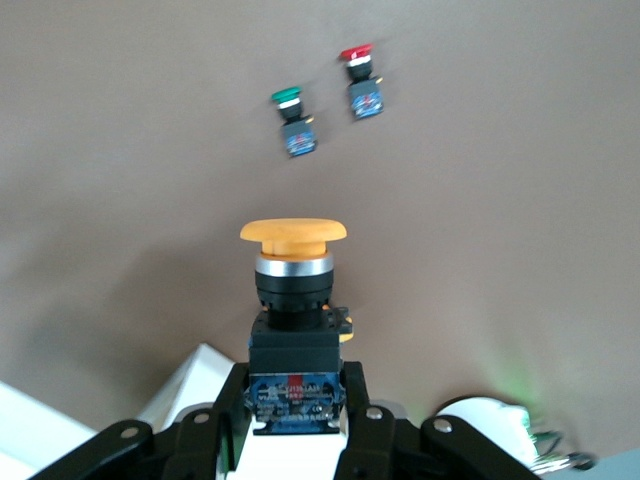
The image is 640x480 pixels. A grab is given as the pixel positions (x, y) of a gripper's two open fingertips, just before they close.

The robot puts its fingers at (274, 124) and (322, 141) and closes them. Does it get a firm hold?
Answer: Yes

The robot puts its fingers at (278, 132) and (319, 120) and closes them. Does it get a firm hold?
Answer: Yes

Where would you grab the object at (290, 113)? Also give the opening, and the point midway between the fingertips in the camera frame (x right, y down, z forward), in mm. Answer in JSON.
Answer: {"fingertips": [[274, 127], [320, 114]], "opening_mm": 59, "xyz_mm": [-31, -151, 484]}

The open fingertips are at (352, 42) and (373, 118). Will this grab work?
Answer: Yes

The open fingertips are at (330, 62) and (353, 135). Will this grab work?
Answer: No

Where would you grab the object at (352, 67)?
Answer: [[339, 88], [383, 76]]

